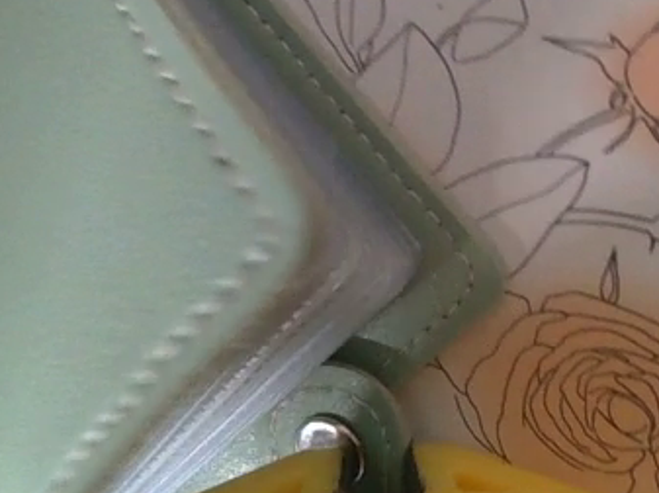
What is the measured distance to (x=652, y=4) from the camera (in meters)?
0.07

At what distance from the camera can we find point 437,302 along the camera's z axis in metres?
0.09

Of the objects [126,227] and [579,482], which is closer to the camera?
[126,227]

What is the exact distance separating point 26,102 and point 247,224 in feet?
0.09

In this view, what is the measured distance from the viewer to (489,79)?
8.4 centimetres

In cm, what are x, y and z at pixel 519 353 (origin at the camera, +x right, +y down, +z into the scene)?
(2.2, 1.2, 8.9)

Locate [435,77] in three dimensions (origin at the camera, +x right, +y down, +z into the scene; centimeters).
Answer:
(1.2, -2.0, 8.7)

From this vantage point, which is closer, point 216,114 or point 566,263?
point 216,114

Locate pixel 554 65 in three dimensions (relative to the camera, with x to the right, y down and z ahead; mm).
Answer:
(24, -20, 80)

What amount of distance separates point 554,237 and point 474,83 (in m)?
0.02

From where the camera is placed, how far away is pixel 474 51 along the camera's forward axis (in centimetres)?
8.4

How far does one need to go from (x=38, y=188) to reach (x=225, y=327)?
0.02m

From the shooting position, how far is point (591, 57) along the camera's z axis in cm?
7.8

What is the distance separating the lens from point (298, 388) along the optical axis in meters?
0.09

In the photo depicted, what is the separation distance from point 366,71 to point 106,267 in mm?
41

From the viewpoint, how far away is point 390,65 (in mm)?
89

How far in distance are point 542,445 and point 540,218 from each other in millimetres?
27

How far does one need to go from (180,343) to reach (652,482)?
0.06m

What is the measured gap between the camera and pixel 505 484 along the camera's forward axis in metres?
0.08

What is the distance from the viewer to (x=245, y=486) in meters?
0.08

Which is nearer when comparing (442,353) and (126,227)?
(126,227)
